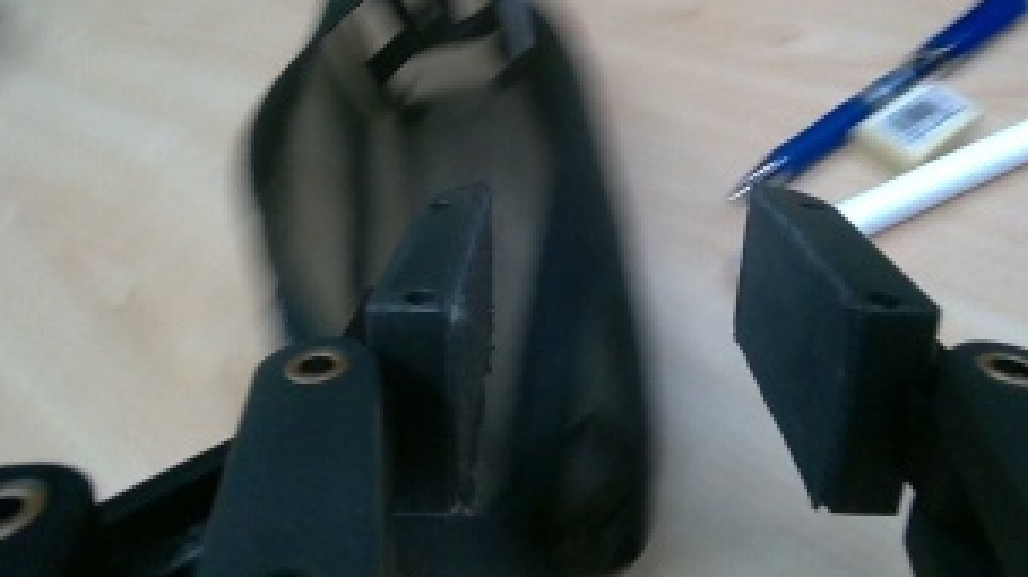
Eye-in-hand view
depth from camera for the blue pen at (999,11) 26.5 centimeters
Measure the small labelled eraser at (924,120) for me, longest side. 3.4 centimeters
Can you tell how far the small labelled eraser at (924,120) is from the camera? 23.4 centimeters
